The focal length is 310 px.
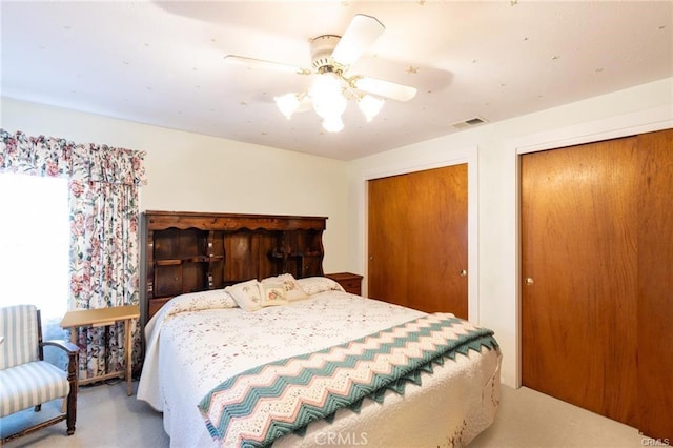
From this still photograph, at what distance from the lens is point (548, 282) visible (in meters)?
2.70

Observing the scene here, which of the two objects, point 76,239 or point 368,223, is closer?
point 76,239

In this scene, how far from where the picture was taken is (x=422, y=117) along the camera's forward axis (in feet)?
9.16

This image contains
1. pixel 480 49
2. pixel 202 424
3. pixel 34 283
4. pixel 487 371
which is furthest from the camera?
pixel 34 283

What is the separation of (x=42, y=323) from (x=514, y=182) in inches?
169

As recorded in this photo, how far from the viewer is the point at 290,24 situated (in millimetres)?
1528

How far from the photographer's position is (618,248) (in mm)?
2346

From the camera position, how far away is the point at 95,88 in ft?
7.43

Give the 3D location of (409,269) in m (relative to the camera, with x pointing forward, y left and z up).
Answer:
(3.79, -0.90, -0.56)

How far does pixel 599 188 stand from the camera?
2436mm

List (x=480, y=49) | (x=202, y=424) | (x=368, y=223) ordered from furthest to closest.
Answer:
1. (x=368, y=223)
2. (x=480, y=49)
3. (x=202, y=424)

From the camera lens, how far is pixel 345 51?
1.36 m

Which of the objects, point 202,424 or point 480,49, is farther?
point 480,49

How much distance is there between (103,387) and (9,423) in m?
0.62

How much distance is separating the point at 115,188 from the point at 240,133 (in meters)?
1.28

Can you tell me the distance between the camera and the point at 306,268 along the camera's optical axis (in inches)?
156

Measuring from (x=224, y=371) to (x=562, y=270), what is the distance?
2728 mm

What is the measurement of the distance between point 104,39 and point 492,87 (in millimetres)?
2438

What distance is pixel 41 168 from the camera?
2.53 metres

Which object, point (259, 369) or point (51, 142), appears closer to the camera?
point (259, 369)

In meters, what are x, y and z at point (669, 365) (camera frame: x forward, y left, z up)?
(2.11, -2.28, -0.97)

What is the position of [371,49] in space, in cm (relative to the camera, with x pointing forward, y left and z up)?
(176, -20, 99)

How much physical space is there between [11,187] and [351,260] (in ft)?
11.9
